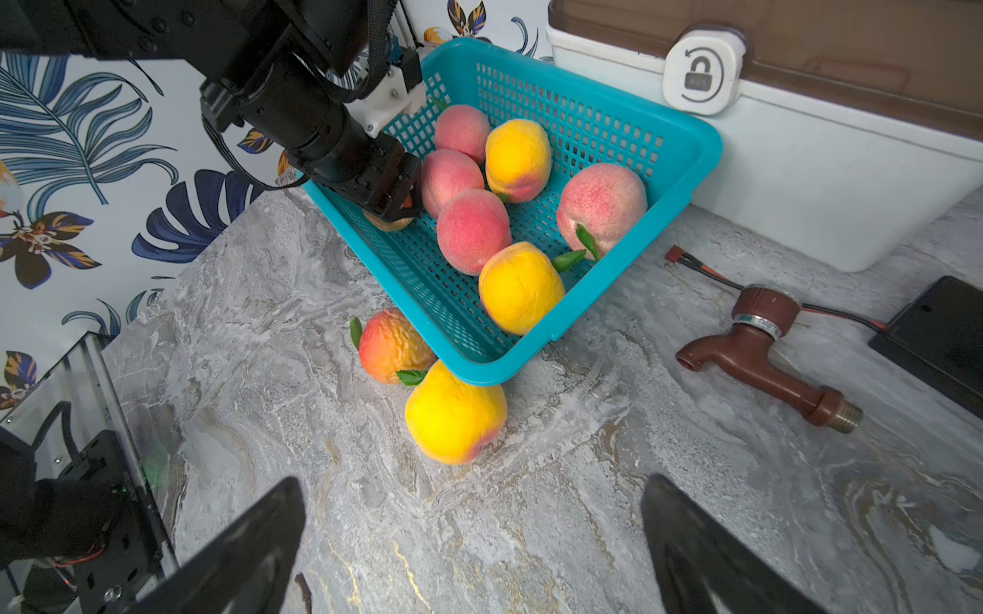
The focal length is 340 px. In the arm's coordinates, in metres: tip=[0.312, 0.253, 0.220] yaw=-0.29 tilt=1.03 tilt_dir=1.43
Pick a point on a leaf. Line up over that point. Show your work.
Leaf: at (411, 378)
Going straight down, the gripper lands at: (541, 515)
Error right in the picture ~ -0.098 m
Error up in the picture ~ 0.093 m
Picture right, in the arm's axes = (cos(yaw), sin(yaw)) = (cos(-0.29), sin(-0.29)) = (0.958, -0.286)
Picture up, in the arm's axes = (-sin(yaw), cos(yaw)) = (0.286, 0.958)
Move = error right * picture right + error up * picture up = -0.098 * (0.958, -0.286) + 0.093 * (0.286, 0.958) = (-0.067, 0.117) m
Goal = tip + move = (0.312, 0.253) + (-0.067, 0.117) = (0.245, 0.370) m
Distance to move = sqrt((-0.067)**2 + 0.117**2) = 0.135 m
Lined up to begin with (within 0.02 m)? 0.135 >= 0.02, so no
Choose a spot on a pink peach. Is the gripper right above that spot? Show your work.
Pink peach: at (472, 222)
Going straight down, the gripper lands at: (541, 515)
Error right in the picture ~ -0.039 m
Error up in the picture ~ 0.220 m
Picture right, in the arm's axes = (cos(yaw), sin(yaw)) = (cos(-0.29), sin(-0.29)) = (0.958, -0.286)
Picture up, in the arm's axes = (-sin(yaw), cos(yaw)) = (0.286, 0.958)
Move = error right * picture right + error up * picture up = -0.039 * (0.958, -0.286) + 0.220 * (0.286, 0.958) = (0.026, 0.222) m
Goal = tip + move = (0.312, 0.253) + (0.026, 0.222) = (0.338, 0.475) m
Distance to move = sqrt(0.026**2 + 0.222**2) = 0.224 m
Lined up (within 0.02 m)? 0.224 >= 0.02, so no
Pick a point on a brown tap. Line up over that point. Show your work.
Brown tap: at (766, 310)
Going straight down, the gripper lands at: (541, 515)
Error right in the picture ~ 0.181 m
Error up in the picture ~ 0.123 m
Picture right, in the arm's axes = (cos(yaw), sin(yaw)) = (cos(-0.29), sin(-0.29)) = (0.958, -0.286)
Picture up, in the arm's axes = (-sin(yaw), cos(yaw)) = (0.286, 0.958)
Move = error right * picture right + error up * picture up = 0.181 * (0.958, -0.286) + 0.123 * (0.286, 0.958) = (0.209, 0.066) m
Goal = tip + move = (0.312, 0.253) + (0.209, 0.066) = (0.521, 0.319) m
Distance to move = sqrt(0.209**2 + 0.066**2) = 0.219 m
Lined up to begin with (within 0.02 m)? 0.219 >= 0.02, so no
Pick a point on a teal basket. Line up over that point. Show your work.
Teal basket: at (602, 124)
Going straight down, the gripper lands at: (541, 515)
Error right in the picture ~ 0.090 m
Error up in the picture ~ 0.295 m
Picture right, in the arm's axes = (cos(yaw), sin(yaw)) = (cos(-0.29), sin(-0.29)) = (0.958, -0.286)
Picture up, in the arm's axes = (-sin(yaw), cos(yaw)) = (0.286, 0.958)
Move = error right * picture right + error up * picture up = 0.090 * (0.958, -0.286) + 0.295 * (0.286, 0.958) = (0.171, 0.257) m
Goal = tip + move = (0.312, 0.253) + (0.171, 0.257) = (0.483, 0.510) m
Distance to move = sqrt(0.171**2 + 0.257**2) = 0.309 m
Lined up to begin with (within 0.02 m)? 0.309 >= 0.02, so no
